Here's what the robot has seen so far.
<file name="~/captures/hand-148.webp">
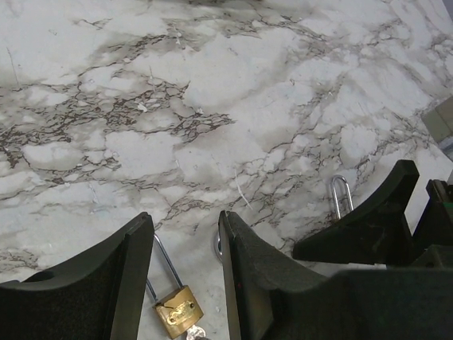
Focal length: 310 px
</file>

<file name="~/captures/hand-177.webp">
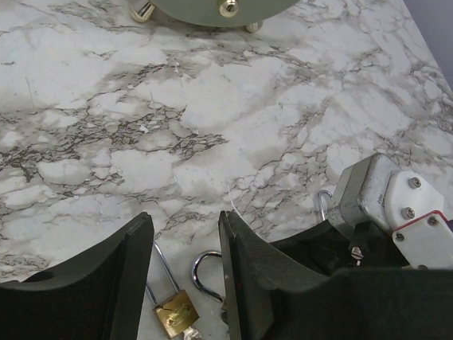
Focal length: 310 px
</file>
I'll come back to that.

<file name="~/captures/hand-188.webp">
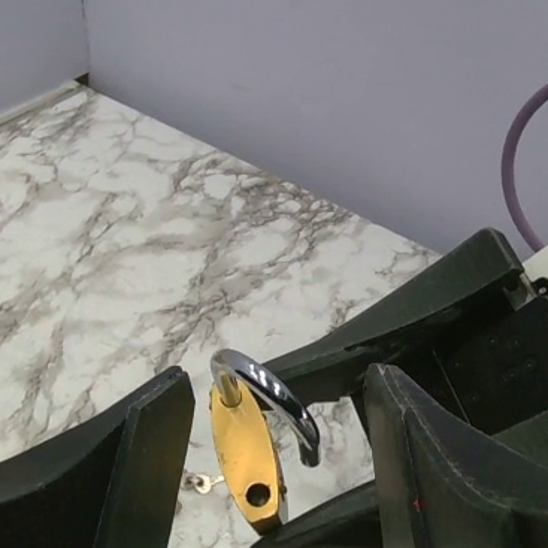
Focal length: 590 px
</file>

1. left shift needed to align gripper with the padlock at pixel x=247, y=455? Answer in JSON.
{"estimate": true}
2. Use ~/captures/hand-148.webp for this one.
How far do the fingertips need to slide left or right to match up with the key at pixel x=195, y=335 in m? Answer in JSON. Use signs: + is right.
{"right_m": 0.003}
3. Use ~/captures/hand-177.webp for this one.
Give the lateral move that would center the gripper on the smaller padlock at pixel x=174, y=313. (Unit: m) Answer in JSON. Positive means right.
{"right_m": -0.014}
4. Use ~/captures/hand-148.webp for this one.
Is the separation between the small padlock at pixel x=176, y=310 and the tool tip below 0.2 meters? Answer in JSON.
{"estimate": true}
